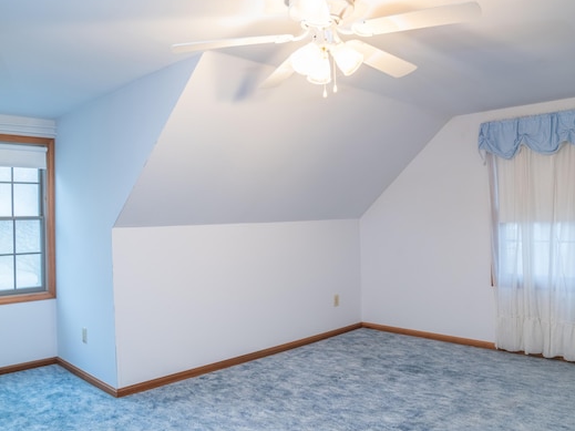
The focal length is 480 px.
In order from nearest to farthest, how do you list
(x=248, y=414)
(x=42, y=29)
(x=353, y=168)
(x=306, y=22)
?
(x=306, y=22) → (x=42, y=29) → (x=248, y=414) → (x=353, y=168)

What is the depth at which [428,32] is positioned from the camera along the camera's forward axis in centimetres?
255

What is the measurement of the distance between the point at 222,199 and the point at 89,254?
3.76 feet

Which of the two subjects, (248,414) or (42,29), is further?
(248,414)

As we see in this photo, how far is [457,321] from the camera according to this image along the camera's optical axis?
481 cm

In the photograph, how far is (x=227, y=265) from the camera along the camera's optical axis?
13.9 ft

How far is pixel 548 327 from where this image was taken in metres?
4.15

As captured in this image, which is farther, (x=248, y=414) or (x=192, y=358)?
(x=192, y=358)

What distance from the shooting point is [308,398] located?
11.2ft

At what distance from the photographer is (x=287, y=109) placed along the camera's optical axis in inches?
138

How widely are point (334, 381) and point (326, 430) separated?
831 millimetres

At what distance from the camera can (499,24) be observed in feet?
8.11

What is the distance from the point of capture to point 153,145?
3183 mm

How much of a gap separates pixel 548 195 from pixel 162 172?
10.7ft

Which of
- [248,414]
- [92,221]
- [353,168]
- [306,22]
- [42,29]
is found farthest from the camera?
[353,168]

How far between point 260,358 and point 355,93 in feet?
8.08

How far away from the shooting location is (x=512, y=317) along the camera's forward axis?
4367 mm

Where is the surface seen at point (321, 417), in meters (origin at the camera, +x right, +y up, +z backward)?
(0.22, -1.29, -3.10)

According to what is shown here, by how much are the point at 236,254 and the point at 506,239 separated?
2487mm

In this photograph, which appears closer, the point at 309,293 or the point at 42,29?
the point at 42,29

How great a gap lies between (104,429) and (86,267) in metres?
1.38

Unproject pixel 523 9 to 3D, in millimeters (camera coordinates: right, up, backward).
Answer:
(1135, 991, -2285)

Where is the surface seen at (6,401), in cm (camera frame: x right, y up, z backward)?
(-203, -134, -351)
